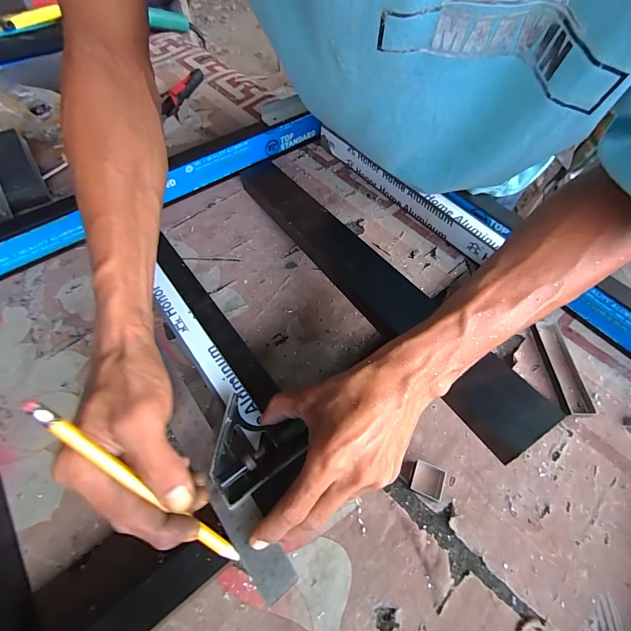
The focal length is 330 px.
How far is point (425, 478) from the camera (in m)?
0.28
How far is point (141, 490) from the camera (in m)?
0.19
